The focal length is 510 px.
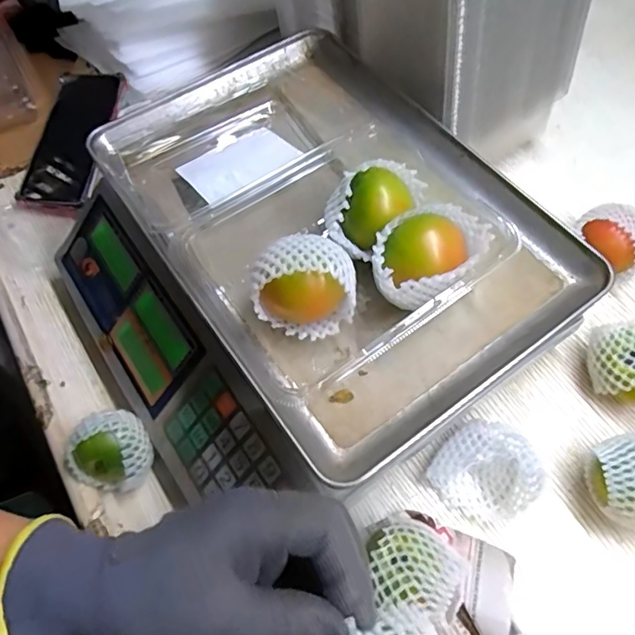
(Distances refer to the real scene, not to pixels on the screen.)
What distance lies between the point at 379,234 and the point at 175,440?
21.5cm

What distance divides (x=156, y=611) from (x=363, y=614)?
3.34 inches

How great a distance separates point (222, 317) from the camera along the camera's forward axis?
1.089 feet

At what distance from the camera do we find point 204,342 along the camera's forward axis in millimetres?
366

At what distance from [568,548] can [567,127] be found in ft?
1.407

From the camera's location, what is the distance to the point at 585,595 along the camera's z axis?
36.8 centimetres

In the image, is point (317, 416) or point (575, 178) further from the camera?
point (575, 178)

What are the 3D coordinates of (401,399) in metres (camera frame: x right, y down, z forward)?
(0.051, 0.049, 0.309)

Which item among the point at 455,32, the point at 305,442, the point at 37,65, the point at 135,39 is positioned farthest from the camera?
the point at 37,65

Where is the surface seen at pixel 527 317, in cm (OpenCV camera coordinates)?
(13.5, 0.0, 32.9)

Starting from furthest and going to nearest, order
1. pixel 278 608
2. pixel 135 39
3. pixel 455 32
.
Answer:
pixel 135 39 → pixel 455 32 → pixel 278 608

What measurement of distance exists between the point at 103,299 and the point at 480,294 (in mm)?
311

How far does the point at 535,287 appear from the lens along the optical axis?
1.122 ft

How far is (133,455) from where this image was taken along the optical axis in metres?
0.379

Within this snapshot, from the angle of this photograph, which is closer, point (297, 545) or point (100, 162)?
point (297, 545)

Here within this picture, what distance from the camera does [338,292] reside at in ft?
1.023

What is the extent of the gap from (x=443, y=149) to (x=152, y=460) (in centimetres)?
32.8

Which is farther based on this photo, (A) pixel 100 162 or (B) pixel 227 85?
(B) pixel 227 85

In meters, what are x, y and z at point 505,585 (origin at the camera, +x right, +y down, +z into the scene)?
(0.124, 0.176, 0.337)

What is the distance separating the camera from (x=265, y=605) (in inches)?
8.21

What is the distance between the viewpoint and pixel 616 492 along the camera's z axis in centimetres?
34.4

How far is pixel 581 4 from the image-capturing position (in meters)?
0.416

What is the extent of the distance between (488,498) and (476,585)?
0.065 m
